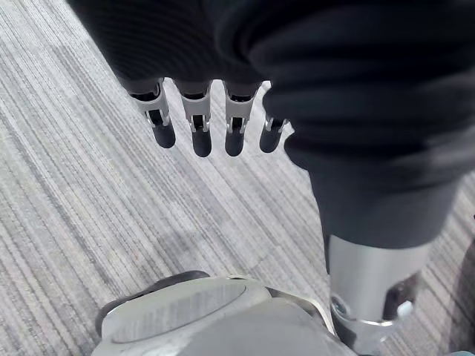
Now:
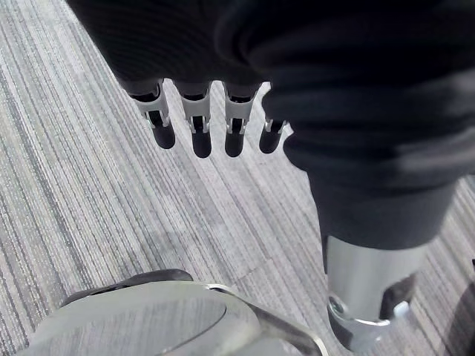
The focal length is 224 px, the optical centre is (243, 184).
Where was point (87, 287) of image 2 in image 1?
[116, 297]
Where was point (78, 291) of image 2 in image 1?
[109, 301]
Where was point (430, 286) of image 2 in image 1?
[434, 248]
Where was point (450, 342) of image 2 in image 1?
[458, 297]
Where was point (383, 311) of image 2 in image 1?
on the gripper
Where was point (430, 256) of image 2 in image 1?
hidden
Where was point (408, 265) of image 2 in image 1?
on the gripper
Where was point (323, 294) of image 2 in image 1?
hidden
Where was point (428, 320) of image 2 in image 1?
[435, 279]
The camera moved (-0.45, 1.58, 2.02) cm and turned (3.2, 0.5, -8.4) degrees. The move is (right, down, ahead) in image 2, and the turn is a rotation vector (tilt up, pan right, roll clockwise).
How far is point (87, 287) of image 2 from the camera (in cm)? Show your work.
Match in image 1: (116, 297)
Lens distortion: small
Without the rotation = (116, 297) rotated by (-3.2, -0.5, 8.4) degrees = (93, 293)
Shift in x = 93 − 87 = 6 px, too small to triangulate
Estimated depth ≈ 28.9 cm
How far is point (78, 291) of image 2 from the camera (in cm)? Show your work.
Match in image 1: (109, 301)
Lens distortion: small
Without the rotation = (109, 301) rotated by (-3.2, -0.5, 8.4) degrees = (85, 296)
Shift in x = 85 − 78 = 7 px, too small to triangulate
Estimated depth ≈ 28.5 cm
